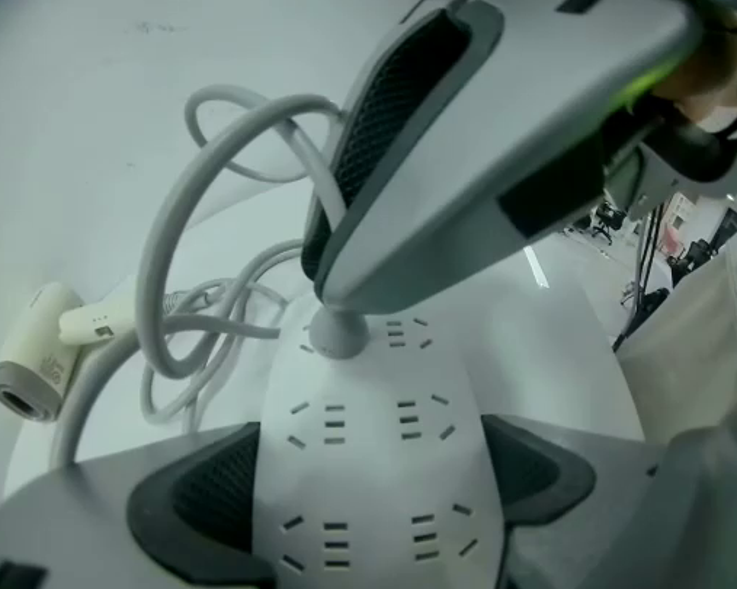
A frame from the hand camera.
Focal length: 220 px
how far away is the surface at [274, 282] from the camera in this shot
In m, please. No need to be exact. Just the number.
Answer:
0.19
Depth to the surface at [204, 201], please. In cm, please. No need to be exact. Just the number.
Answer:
31
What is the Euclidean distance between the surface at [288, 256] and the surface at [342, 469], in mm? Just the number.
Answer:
195
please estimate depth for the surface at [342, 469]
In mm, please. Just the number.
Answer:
67
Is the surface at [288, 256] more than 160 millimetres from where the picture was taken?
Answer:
yes
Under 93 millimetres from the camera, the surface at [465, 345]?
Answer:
no
